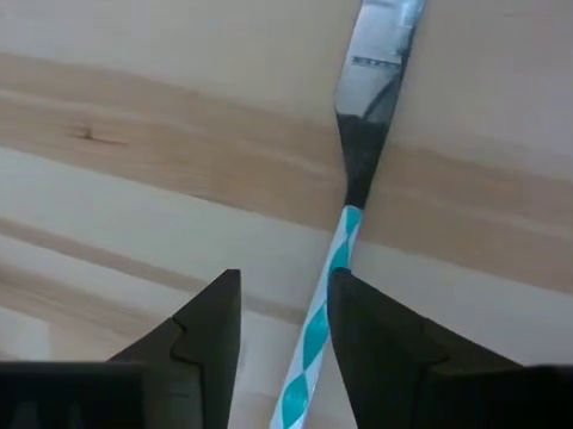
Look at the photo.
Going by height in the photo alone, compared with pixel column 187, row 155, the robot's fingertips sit lower.
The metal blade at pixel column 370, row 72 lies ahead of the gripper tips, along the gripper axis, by 0.034 meters.
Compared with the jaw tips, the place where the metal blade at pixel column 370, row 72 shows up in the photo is higher.
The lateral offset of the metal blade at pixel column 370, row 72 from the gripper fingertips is 0.028 meters right.
